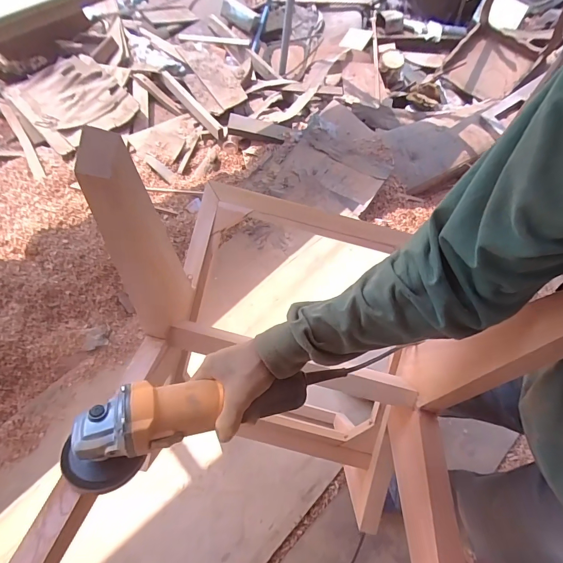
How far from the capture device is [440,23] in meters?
2.244

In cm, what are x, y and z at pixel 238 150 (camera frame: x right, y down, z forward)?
(-21.4, -65.6, 180.8)

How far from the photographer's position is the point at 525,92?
1.936m

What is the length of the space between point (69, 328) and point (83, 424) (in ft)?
3.058

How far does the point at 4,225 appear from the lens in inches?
53.96

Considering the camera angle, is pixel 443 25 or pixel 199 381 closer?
pixel 199 381

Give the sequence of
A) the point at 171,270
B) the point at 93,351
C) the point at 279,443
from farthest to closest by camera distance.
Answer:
the point at 93,351
the point at 279,443
the point at 171,270

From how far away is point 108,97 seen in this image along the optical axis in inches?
69.15

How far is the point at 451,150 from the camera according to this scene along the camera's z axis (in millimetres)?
1818

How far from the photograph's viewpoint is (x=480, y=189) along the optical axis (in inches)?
11.75

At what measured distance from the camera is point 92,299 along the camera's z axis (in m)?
1.219

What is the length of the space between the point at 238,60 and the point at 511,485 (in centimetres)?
236.6

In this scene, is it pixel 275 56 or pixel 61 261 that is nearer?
pixel 61 261

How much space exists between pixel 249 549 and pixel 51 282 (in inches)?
40.25

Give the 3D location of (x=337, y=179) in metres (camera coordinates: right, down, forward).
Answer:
(0.246, -0.448, 1.586)

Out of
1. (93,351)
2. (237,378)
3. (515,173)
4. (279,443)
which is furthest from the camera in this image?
(93,351)

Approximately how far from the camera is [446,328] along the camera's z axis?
35.9 centimetres

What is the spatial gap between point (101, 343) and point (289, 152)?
113.7 cm

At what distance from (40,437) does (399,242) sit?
1.116 metres

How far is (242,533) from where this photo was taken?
0.986 meters

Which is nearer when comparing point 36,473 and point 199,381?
point 199,381

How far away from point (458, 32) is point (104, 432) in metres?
2.834

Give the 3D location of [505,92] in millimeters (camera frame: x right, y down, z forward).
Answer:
(1381, -1168, 2220)
